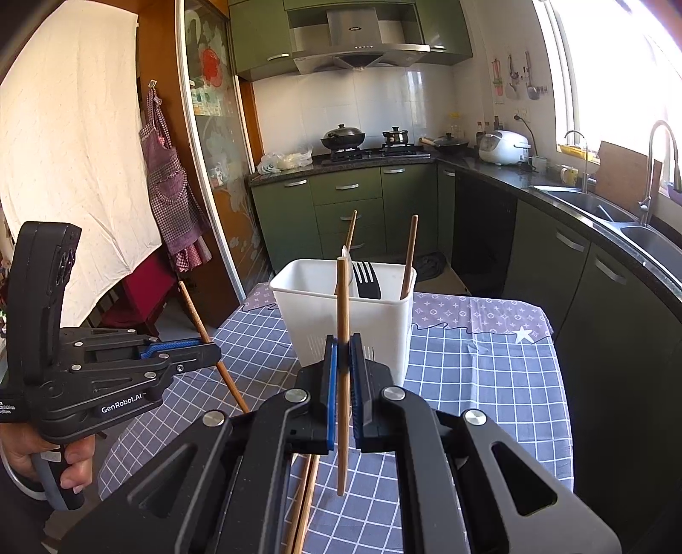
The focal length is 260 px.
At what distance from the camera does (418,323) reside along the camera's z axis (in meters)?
0.410

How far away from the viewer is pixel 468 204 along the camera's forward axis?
125.9cm

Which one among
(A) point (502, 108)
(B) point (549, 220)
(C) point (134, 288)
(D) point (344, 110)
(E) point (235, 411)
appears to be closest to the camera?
(E) point (235, 411)

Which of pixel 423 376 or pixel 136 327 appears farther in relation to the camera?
pixel 136 327

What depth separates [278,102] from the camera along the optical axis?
1.745 metres

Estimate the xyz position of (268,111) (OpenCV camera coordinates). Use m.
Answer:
(-0.576, -1.395, 1.777)

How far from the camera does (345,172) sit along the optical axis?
1.596 meters

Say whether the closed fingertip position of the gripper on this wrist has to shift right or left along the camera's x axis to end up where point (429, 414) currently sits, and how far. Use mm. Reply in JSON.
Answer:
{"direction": "right", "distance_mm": 25}

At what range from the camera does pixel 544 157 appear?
105.2cm

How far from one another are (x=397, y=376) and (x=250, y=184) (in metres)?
1.637

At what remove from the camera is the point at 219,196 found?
122.9cm

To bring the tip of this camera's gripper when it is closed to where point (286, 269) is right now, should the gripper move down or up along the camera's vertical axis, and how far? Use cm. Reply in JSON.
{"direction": "up", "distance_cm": 5.0}

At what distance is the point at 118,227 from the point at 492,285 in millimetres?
1727

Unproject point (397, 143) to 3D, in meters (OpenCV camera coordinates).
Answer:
(0.434, -1.016, 1.713)

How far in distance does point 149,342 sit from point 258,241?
5.626 ft

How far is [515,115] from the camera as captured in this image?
1.160 m

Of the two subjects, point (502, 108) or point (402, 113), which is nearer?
point (502, 108)

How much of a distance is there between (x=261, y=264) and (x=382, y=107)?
1.580 m

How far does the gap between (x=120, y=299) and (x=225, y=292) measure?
71.2cm

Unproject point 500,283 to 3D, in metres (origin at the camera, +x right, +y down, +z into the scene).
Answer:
(0.755, 0.011, 1.066)

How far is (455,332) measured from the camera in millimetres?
375

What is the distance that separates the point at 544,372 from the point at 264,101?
234.8 centimetres

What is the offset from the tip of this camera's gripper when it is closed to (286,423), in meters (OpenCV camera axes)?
(-0.016, 0.005, -0.062)

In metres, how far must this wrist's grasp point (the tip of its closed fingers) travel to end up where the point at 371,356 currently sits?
0.146

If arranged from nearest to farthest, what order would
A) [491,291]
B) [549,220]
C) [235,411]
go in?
[235,411]
[549,220]
[491,291]

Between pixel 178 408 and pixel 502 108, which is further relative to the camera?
pixel 502 108

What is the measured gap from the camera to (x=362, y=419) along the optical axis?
0.073 m
